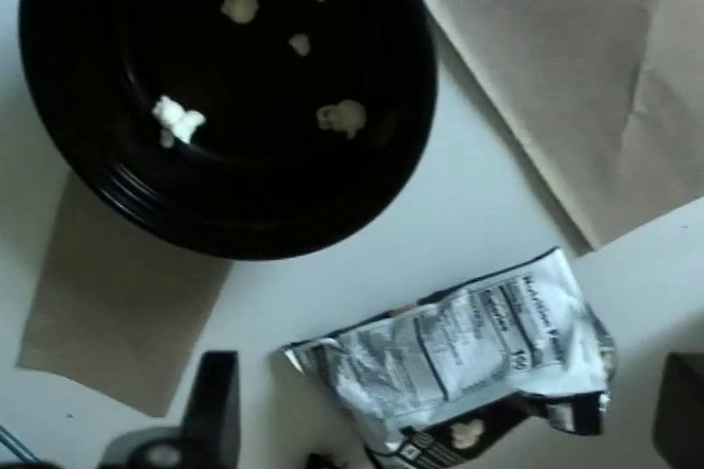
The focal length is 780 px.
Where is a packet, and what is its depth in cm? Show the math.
Location: (466, 349)
Edges: (351, 422), (605, 329)
Size in pixels = sqrt((605 - 351)^2 + (422 - 329)^2) = 270 px
True size ≈ 15.0 cm
Depth = focal length * true size / size in pixels = 780 * 15.0 / 270 = 43.3 cm
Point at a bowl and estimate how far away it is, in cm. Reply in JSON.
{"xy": [243, 79], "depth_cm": 38.6}
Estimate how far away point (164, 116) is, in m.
0.397
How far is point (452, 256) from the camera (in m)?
0.432
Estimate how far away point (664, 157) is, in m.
0.380
